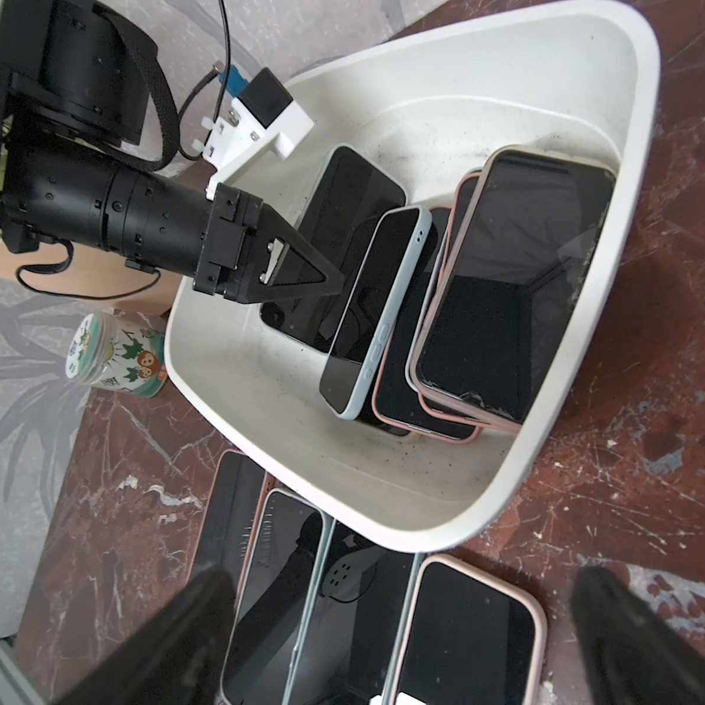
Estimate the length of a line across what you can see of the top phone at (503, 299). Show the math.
Actual size ≈ 15.4 cm
Edges: (462, 412), (557, 155)
Size in the image = √((557 - 462)² + (412 - 155)²) = 274 px
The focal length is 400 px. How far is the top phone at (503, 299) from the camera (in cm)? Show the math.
Depth = focal length × actual size / size in the image = 400 × 15.4 / 274 = 22.5 cm
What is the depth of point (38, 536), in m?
0.63
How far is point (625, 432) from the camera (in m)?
0.21
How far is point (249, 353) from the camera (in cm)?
40.5
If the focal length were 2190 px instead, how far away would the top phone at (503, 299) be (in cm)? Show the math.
Depth = focal length × actual size / size in the image = 2190 × 15.4 / 274 = 123.1 cm
